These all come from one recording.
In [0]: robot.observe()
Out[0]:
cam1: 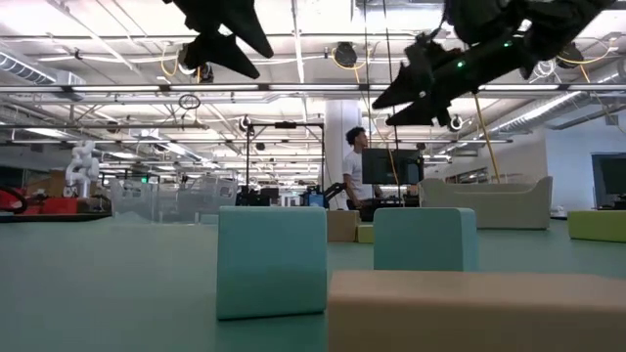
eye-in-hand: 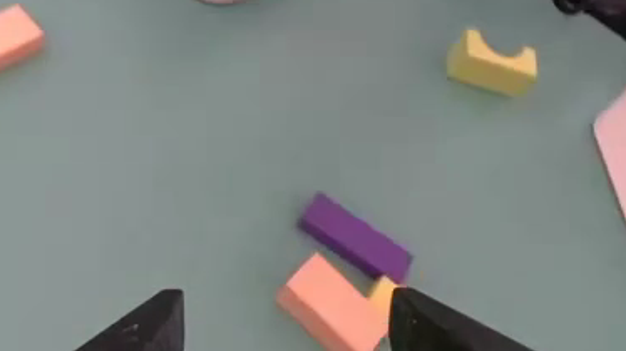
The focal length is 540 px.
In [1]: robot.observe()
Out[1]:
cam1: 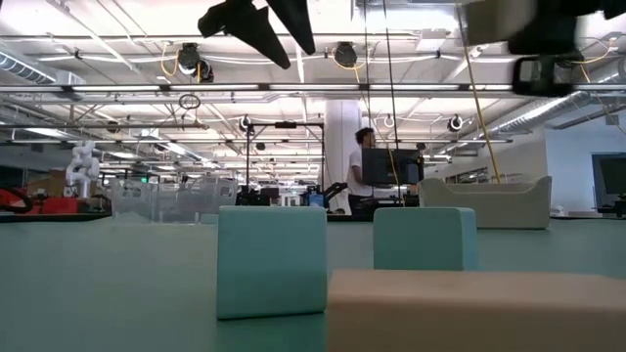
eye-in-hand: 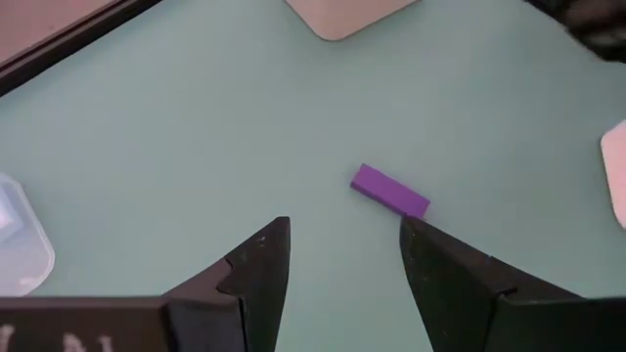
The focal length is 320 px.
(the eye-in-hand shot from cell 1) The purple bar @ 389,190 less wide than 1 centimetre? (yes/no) No
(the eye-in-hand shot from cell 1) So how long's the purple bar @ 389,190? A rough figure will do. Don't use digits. Eight centimetres
